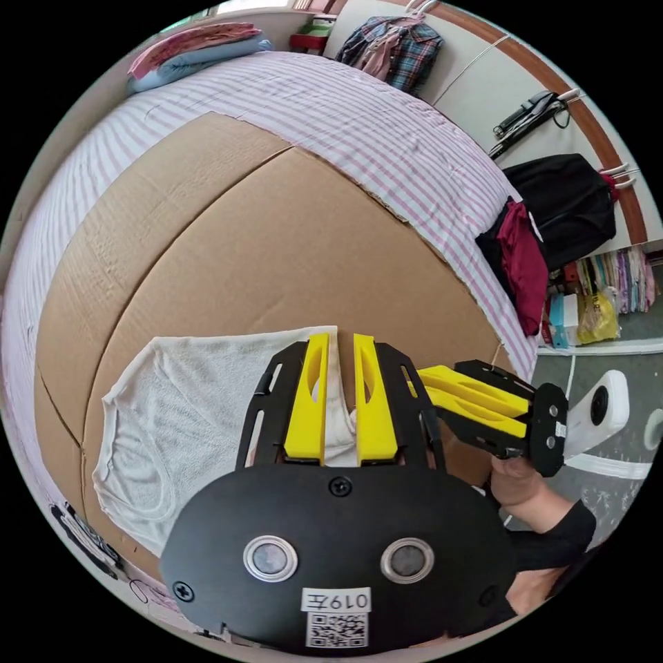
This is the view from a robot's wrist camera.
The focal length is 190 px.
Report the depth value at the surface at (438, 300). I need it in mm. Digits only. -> 310
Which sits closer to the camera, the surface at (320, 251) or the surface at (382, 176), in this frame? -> surface at (320, 251)
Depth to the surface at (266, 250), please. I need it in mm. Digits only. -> 249
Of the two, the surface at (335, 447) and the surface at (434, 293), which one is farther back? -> surface at (434, 293)
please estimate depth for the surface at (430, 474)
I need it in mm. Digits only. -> 48
